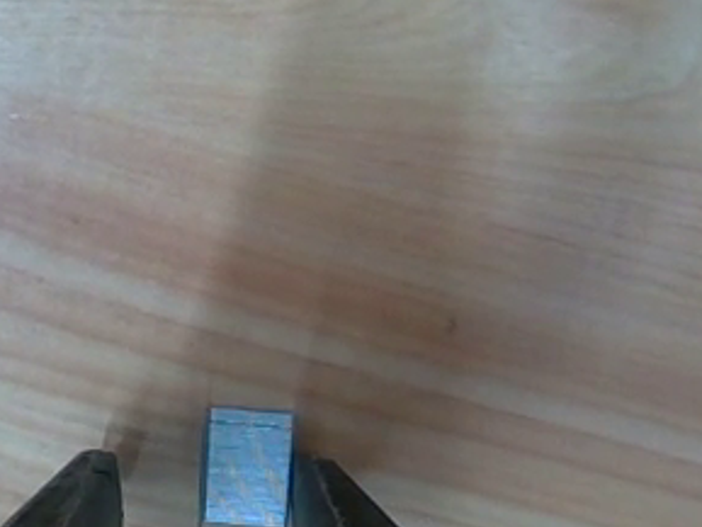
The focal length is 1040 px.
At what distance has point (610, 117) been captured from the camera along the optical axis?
135 millimetres

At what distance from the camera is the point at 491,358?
144 millimetres

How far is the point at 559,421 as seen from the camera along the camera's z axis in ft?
0.482

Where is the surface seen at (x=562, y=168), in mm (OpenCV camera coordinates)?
(26, -11, 136)

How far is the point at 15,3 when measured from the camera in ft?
0.419

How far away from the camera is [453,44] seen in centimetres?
13.1

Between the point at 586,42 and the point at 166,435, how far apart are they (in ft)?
0.248

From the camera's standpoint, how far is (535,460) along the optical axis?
149 mm

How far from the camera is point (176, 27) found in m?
0.129

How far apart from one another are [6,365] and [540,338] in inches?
2.90

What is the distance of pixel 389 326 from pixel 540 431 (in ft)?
0.086

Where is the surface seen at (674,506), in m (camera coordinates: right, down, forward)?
(0.045, 0.035, 0.152)

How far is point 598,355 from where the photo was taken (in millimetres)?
144

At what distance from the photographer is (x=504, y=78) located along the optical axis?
133mm

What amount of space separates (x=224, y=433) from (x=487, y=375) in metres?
0.037

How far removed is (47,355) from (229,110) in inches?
1.69

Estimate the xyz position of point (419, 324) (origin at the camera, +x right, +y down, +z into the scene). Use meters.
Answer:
(0.009, 0.008, 0.142)
